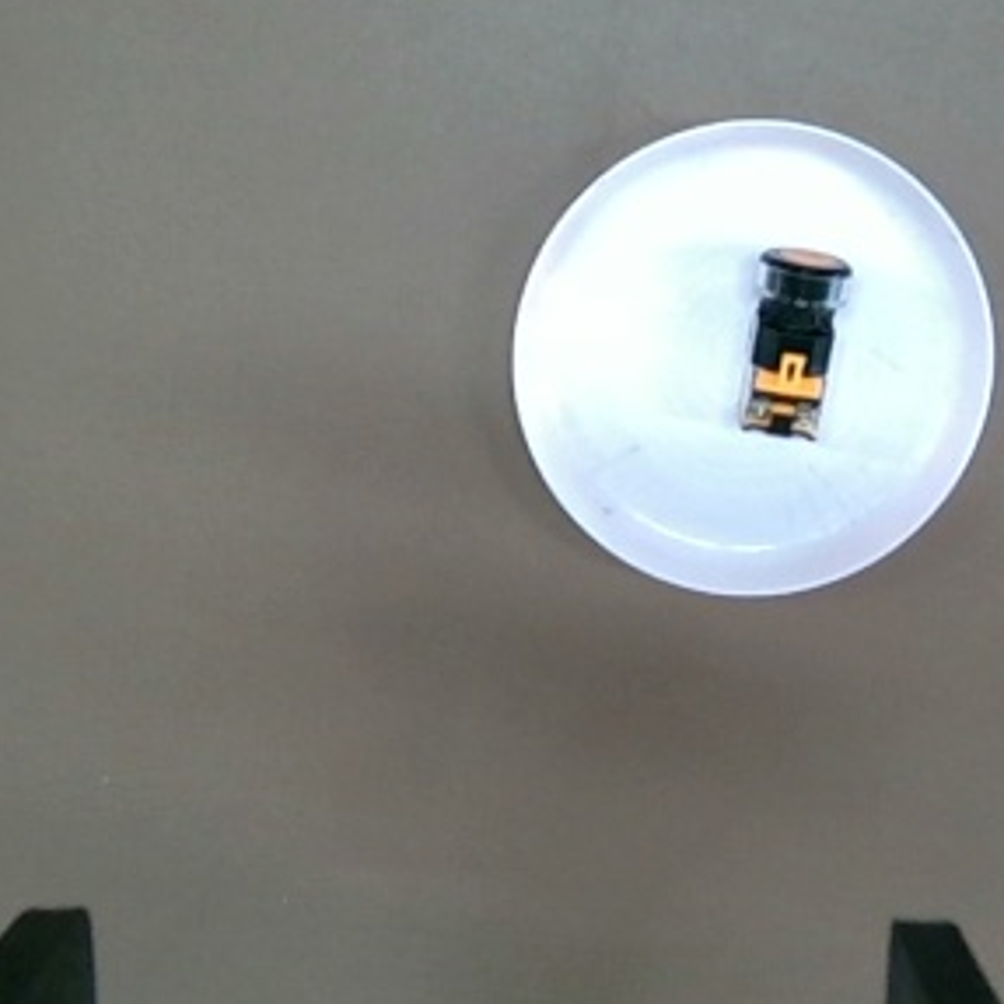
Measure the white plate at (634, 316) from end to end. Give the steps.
Physical size ≈ 18.6 cm
Endpoints: (515, 358), (991, 358)
Size in the image = 991 - 515 = 476 px
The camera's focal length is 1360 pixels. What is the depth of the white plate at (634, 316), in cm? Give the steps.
Depth = focal length × physical size / size in the image = 1360 × 18.6 / 476 = 53.1 cm
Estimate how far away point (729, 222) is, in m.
0.526
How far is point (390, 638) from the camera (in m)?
0.574
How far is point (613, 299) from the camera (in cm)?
53.6
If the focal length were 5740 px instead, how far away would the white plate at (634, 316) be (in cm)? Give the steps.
Depth = focal length × physical size / size in the image = 5740 × 18.6 / 476 = 224.3 cm
